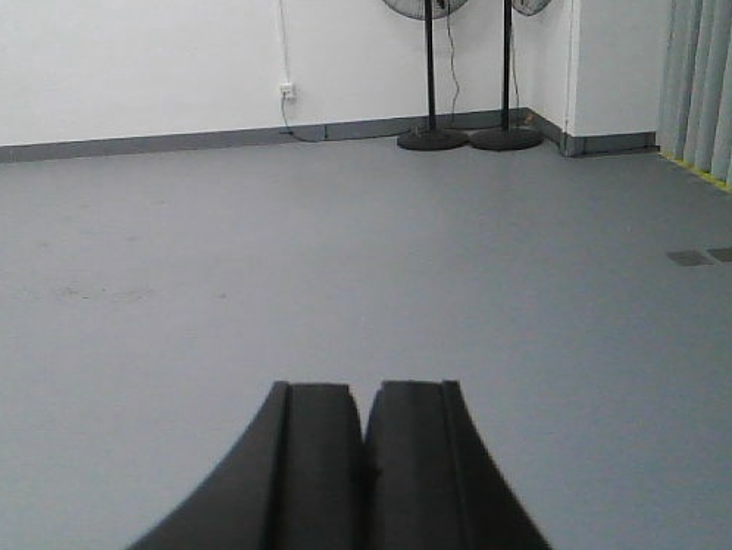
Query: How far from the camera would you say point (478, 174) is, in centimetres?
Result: 334.4 cm
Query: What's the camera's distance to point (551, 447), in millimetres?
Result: 1530 mm
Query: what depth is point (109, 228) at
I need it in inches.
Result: 117.8 in
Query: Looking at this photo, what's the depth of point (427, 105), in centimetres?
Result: 407.1 cm
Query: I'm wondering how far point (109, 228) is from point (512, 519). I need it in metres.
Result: 3.091 m
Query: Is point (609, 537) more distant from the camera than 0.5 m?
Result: yep
